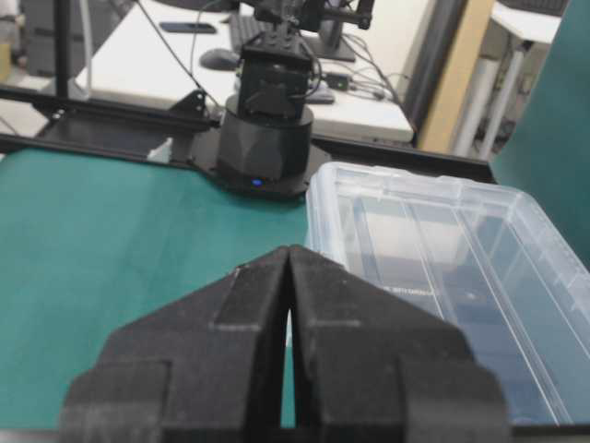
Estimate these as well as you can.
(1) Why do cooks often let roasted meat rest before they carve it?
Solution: Resting helps the meat keep more of its juices when it is cut.
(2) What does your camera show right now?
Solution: A clear plastic container rests on a work surface beyond dark gripper fingers, with a black robot arm base and a cluttered white desk behind it.
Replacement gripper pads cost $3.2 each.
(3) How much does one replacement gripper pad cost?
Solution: $3.2
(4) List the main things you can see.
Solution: Clear plastic container, robot arm base, gripper fingers, desk, computer mouse, cables
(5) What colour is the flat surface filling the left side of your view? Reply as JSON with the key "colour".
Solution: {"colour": "green"}
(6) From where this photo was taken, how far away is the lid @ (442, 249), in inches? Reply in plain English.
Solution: The scene depth at the lid @ (442, 249) is 20.6 inches.
